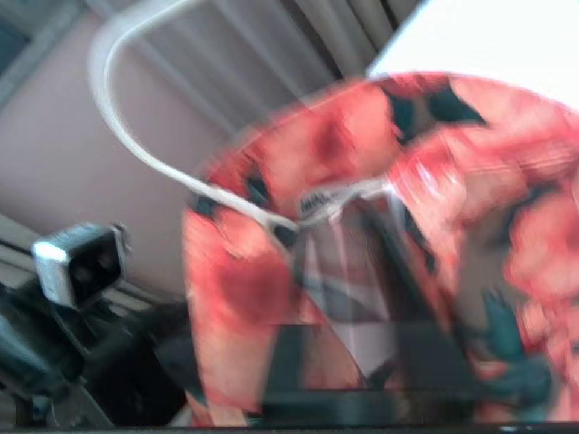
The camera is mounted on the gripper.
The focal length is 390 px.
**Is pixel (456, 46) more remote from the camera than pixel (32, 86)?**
No

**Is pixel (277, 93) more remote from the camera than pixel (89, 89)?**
Yes

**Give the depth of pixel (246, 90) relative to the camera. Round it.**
5ft

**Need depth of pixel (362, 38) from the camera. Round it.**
5ft

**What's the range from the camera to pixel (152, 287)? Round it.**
5ft

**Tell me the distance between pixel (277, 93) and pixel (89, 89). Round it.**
2ft

